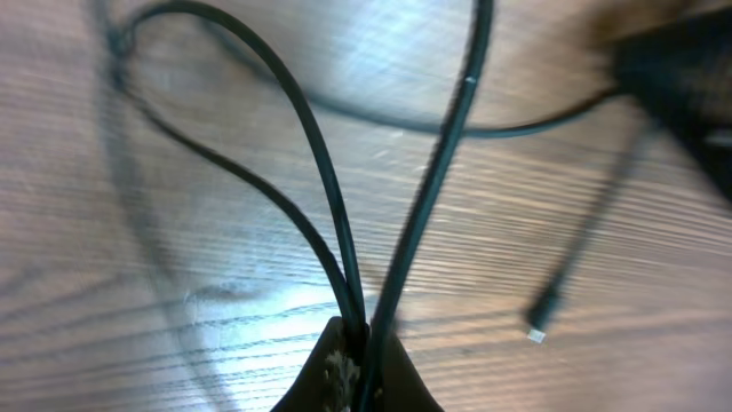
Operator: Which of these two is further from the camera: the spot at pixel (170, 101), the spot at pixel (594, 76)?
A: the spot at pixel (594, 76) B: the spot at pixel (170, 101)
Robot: A
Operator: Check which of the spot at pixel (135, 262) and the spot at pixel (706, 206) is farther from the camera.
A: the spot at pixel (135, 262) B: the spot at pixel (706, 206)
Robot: B
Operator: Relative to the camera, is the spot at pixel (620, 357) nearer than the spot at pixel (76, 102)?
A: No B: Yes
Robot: A
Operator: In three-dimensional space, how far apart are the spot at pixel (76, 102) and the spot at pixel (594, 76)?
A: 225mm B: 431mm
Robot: A
